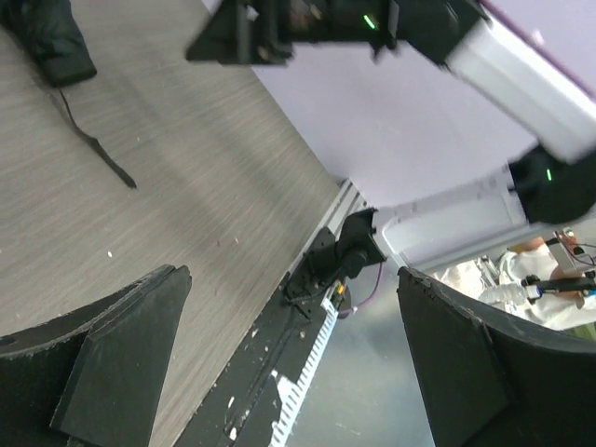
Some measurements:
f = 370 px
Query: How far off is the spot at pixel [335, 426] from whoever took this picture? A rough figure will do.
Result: 54 centimeters.
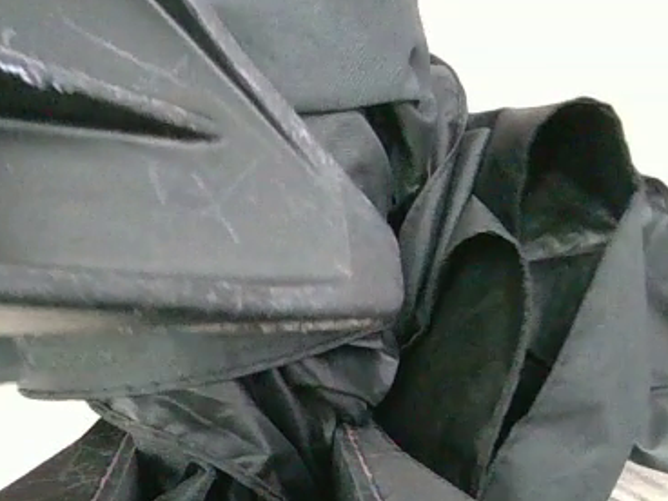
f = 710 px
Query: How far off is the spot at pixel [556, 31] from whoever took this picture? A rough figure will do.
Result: 19 centimeters.
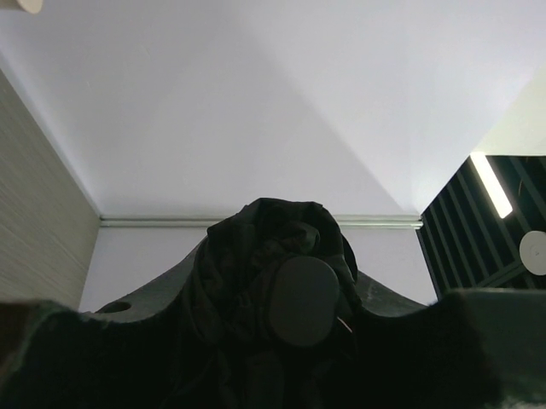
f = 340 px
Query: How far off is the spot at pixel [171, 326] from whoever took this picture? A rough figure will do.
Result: 7 centimeters.
